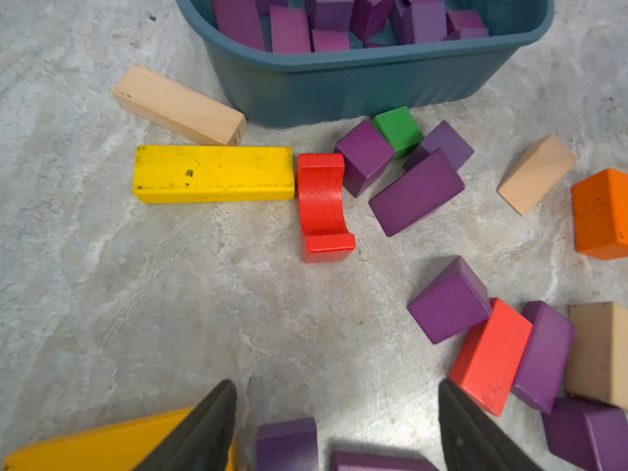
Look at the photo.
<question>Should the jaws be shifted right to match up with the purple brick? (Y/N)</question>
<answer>N</answer>
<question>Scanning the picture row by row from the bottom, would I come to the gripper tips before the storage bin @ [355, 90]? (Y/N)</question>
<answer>Y</answer>
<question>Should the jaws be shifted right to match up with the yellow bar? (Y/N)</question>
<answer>N</answer>
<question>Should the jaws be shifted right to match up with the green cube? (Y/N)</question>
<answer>Y</answer>
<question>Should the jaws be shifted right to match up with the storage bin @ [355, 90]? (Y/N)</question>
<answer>Y</answer>
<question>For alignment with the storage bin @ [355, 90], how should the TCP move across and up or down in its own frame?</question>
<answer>right 0.010 m; up 0.091 m</answer>
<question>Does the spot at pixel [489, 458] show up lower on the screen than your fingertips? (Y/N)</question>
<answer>Y</answer>
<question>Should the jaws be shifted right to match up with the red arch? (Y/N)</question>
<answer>N</answer>
